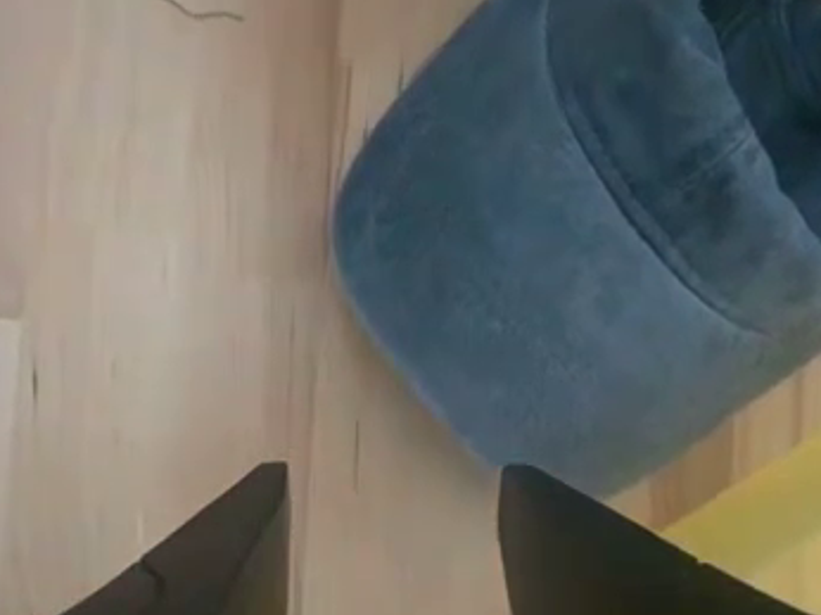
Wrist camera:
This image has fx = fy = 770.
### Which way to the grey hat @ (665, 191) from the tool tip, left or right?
right

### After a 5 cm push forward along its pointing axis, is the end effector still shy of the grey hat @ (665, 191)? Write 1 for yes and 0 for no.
1

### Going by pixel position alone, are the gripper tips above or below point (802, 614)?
above

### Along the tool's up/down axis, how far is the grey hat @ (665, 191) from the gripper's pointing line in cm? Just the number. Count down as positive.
-2.9

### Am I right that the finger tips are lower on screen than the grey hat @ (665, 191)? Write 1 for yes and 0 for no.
1

